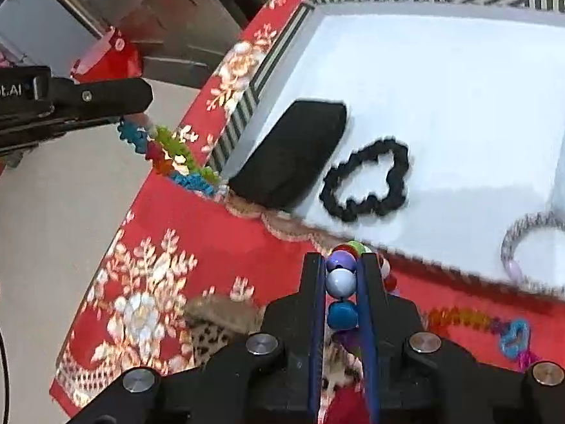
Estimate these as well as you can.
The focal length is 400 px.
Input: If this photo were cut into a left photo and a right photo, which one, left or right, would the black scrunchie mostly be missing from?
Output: left
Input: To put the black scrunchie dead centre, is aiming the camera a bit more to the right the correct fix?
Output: yes
